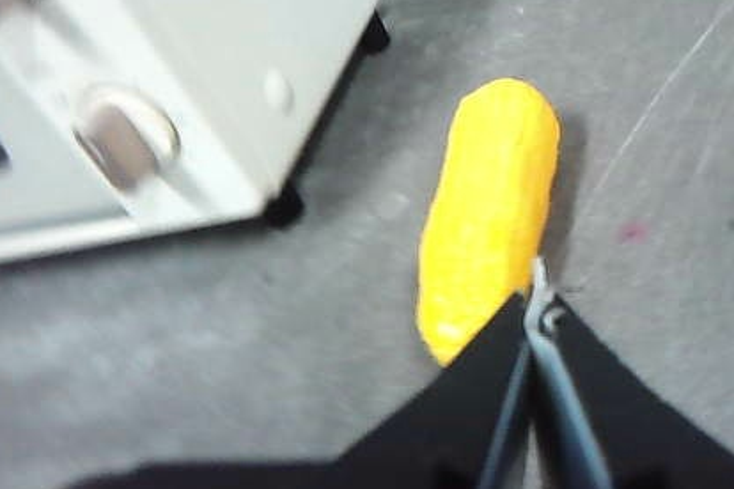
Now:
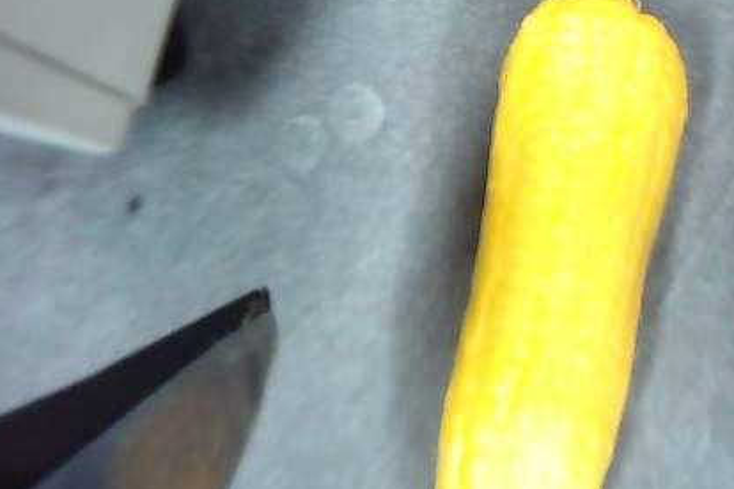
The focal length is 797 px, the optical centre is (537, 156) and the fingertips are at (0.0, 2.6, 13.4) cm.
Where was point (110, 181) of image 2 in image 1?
[255, 271]
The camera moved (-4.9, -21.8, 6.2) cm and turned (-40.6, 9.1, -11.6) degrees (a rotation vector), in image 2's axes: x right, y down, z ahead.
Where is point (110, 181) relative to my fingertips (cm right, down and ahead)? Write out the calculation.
In image 1: (255, 271)
Lens distortion: small
With the camera's turn undone = (255, 271) rotated by (40.6, -9.1, 11.6) degrees = (65, -468)
Parallax in y = -468 − 181 = -649 px
Pixels from centre = -468 − 156 = -624 px
Depth = (focal length × move down − pixels from centre × move ahead) ÷ parallax = (797 × (-21.8) − (-624) × 6.2) ÷ (-649) = (-17374.6 − (-3868.8)) ÷ (-649) = -13505.8 ÷ (-649) = 20.8 cm
Right of the camera ≈ -11.0 cm
Down from the camera ≈ 0.6 cm
Offset = (right, down, depth) − fingertips = (-11.0, 0.6, 20.8) − (0.0, 2.6, 13.4) = (-11.0, -2.0, 7.4) cm
Is that point where the fingertips would close? no
